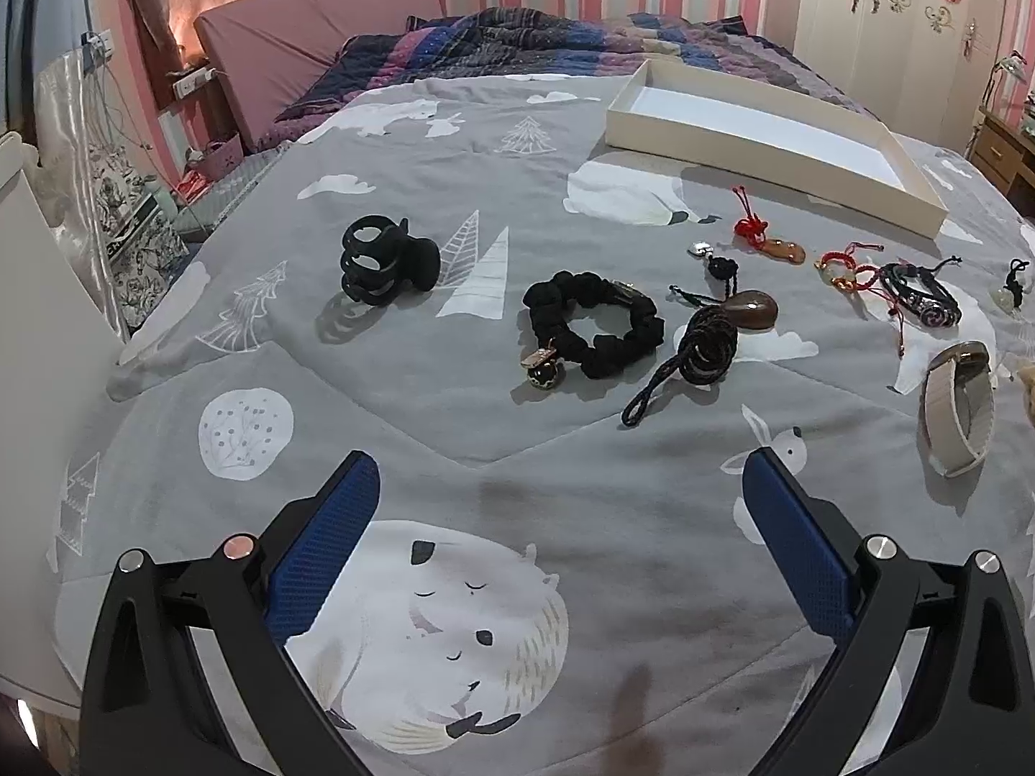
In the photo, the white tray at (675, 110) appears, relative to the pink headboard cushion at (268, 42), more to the right.
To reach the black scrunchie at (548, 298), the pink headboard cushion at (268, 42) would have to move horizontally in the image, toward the right.
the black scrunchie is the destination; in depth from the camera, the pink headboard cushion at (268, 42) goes closer
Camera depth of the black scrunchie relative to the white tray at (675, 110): closer.
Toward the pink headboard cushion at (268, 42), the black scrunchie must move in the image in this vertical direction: up.
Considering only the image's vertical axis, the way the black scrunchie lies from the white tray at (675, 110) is down.
